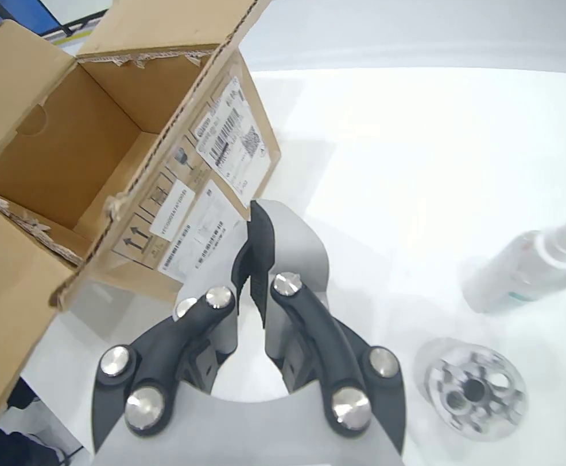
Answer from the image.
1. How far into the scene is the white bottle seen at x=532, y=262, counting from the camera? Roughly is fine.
16 centimeters
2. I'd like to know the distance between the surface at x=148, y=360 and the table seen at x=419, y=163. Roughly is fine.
32 centimeters
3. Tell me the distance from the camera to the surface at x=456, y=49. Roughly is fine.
121 centimeters
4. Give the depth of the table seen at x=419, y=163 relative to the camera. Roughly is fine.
31 centimeters
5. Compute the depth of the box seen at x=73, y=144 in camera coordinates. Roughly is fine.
38 centimeters
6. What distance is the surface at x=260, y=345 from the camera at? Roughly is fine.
29 centimeters
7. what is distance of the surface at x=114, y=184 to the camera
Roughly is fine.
44 centimeters
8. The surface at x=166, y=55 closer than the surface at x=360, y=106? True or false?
true
